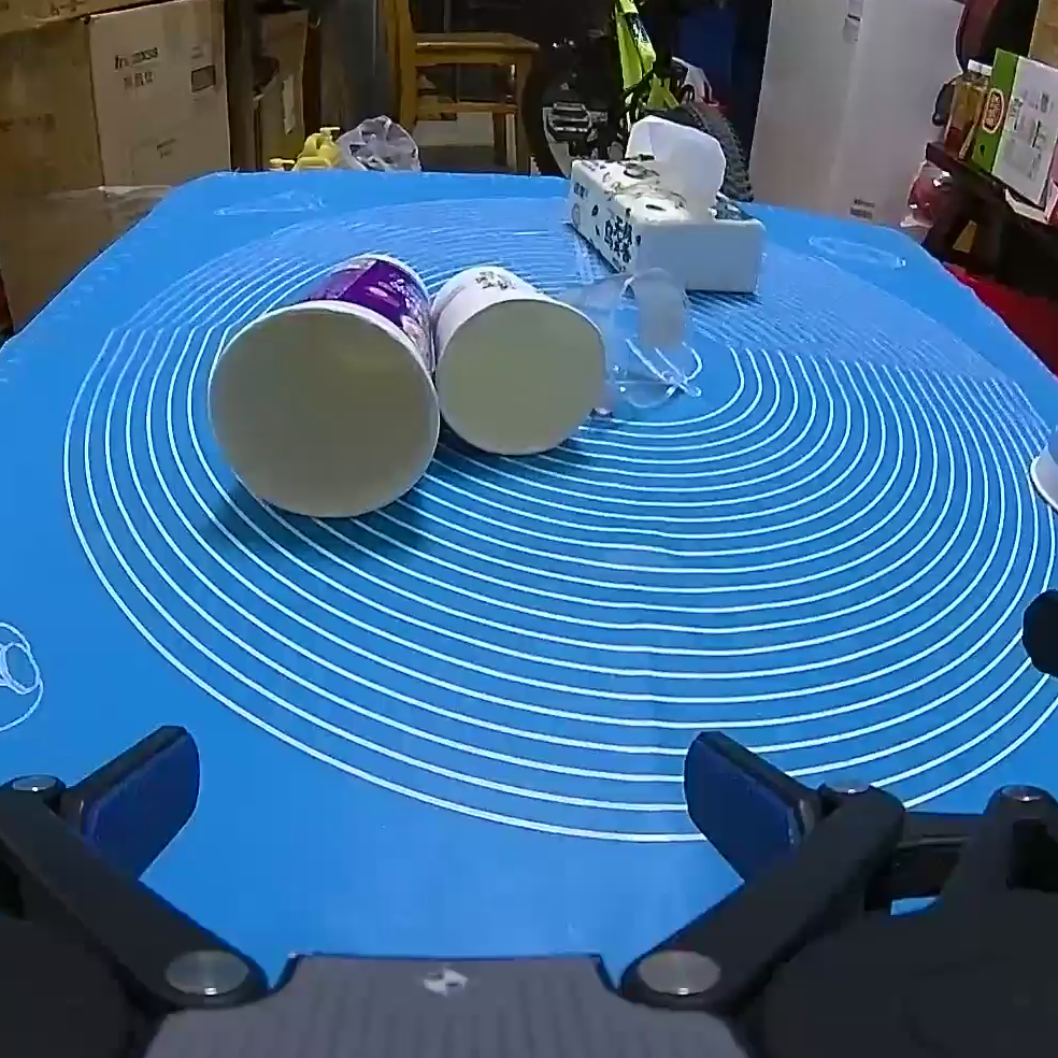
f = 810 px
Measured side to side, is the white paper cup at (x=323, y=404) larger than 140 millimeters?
no
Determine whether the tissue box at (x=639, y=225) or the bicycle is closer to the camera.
the tissue box
